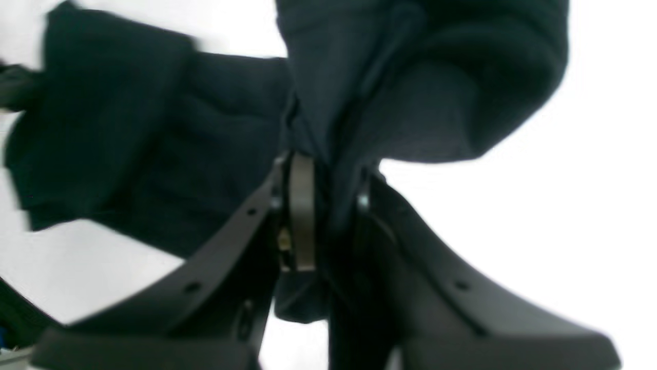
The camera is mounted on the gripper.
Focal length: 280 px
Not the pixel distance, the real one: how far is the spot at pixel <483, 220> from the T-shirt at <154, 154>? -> 265 mm
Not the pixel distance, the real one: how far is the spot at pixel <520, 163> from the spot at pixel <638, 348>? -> 151 mm
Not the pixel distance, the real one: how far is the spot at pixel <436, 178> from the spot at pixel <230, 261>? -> 191 mm
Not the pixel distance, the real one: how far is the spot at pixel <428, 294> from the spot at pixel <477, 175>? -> 187 mm
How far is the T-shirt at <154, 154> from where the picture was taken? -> 228 mm
